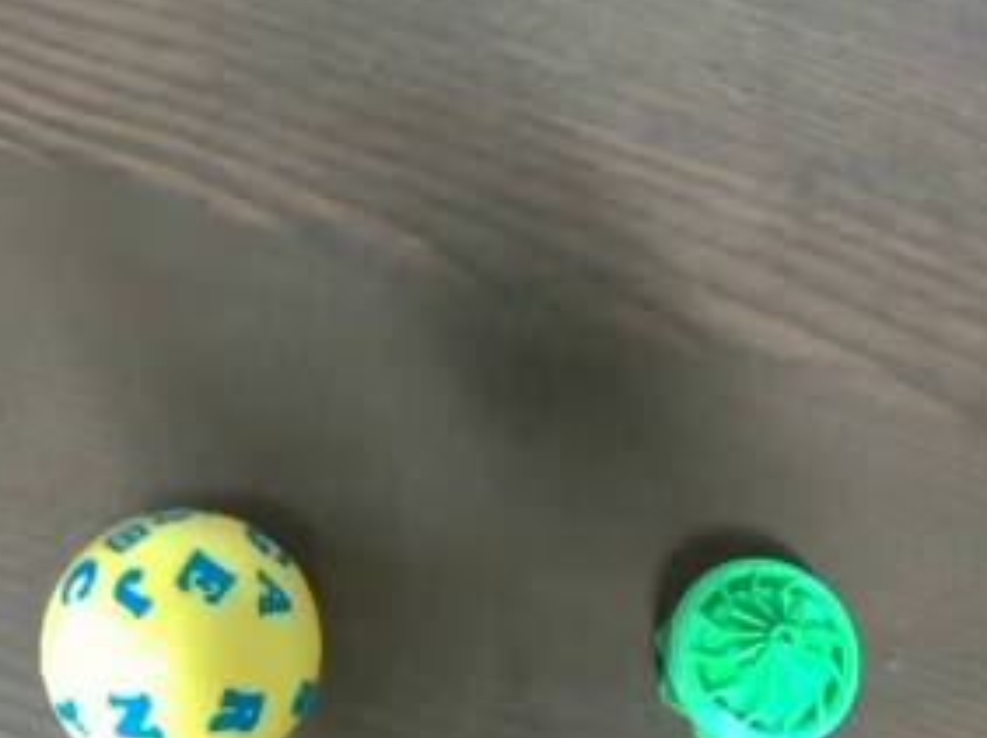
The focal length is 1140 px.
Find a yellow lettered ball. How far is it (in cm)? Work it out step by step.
Position in the image: (180, 617)
Endpoints: (43, 650), (320, 650)
Span in pixels = 320 − 43 = 277 px
Physical span ≈ 6.2 cm
Depth = focal length × physical span ÷ span in pixels = 1140 × 6.2 ÷ 277 = 25.5 cm
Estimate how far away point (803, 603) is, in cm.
30.6
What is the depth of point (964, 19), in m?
0.410
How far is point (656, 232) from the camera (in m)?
0.368
